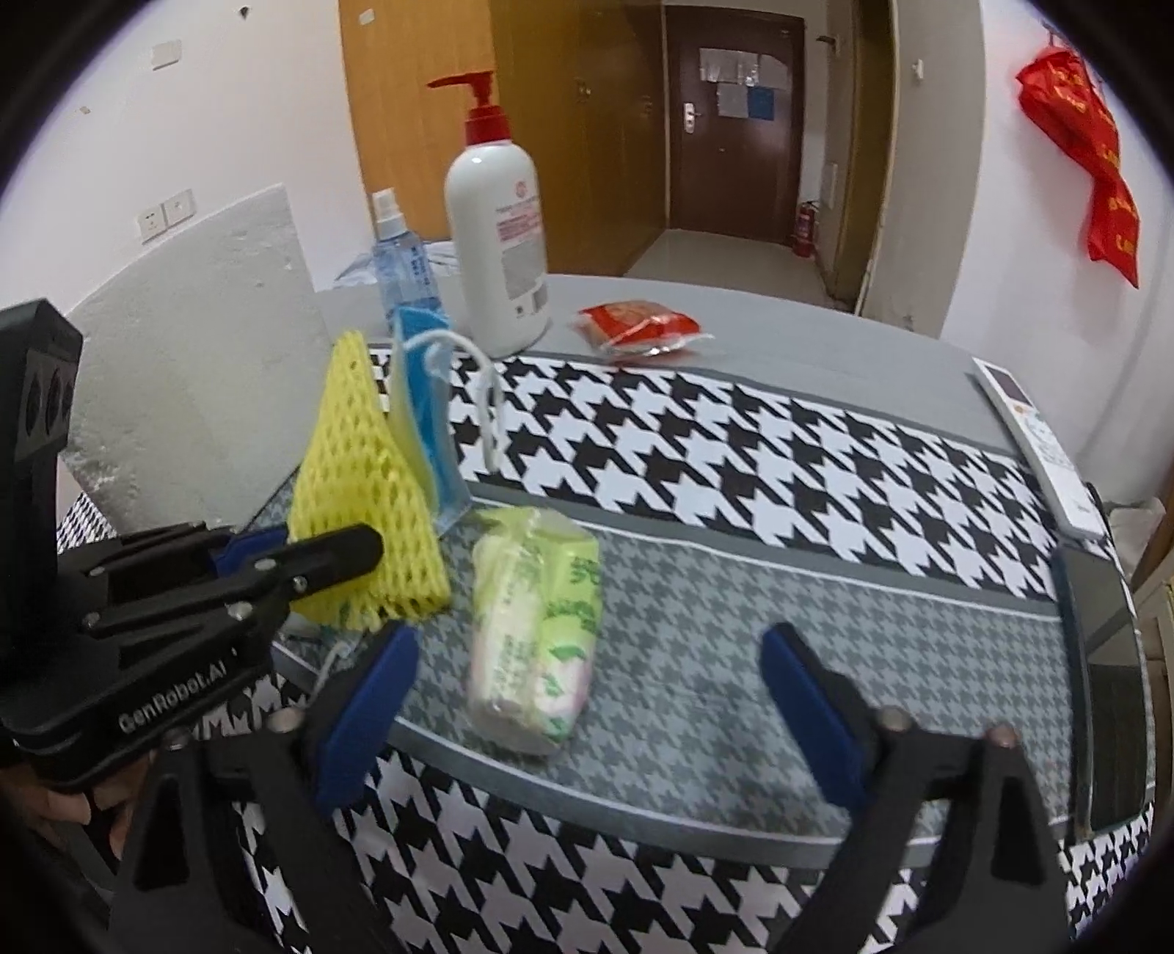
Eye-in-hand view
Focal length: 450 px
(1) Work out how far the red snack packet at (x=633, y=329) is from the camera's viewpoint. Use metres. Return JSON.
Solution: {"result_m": 0.265}
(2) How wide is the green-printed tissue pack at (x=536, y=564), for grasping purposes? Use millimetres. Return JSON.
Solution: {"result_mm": 37}
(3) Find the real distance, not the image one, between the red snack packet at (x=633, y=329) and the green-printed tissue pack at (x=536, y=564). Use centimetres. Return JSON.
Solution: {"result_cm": 18.3}
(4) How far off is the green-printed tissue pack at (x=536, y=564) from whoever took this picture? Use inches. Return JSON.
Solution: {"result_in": 5.5}
